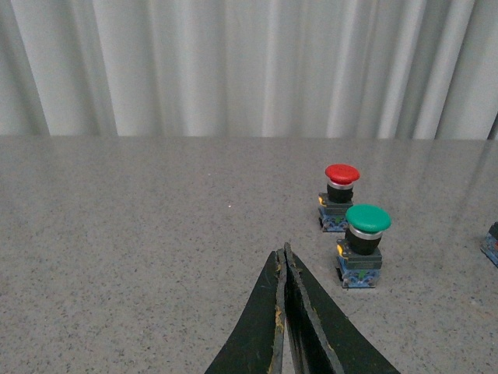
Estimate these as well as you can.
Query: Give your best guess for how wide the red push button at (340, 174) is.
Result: About 36 millimetres
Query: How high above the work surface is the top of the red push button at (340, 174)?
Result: About 76 millimetres
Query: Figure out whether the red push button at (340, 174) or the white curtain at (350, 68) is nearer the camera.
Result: The red push button
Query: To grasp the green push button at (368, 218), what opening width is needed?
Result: About 37 millimetres
